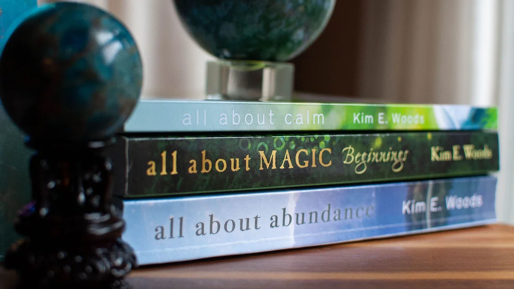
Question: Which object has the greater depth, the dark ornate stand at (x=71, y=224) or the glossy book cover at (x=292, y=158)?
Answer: glossy book cover

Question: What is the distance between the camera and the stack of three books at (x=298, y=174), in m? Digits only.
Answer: 0.354

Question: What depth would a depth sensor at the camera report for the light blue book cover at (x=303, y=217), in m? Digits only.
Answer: 0.357

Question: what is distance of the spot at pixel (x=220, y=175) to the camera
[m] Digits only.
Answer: 0.334

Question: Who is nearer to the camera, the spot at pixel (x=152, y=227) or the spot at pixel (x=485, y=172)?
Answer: spot at pixel (x=152, y=227)

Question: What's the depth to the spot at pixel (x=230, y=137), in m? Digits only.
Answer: 0.336

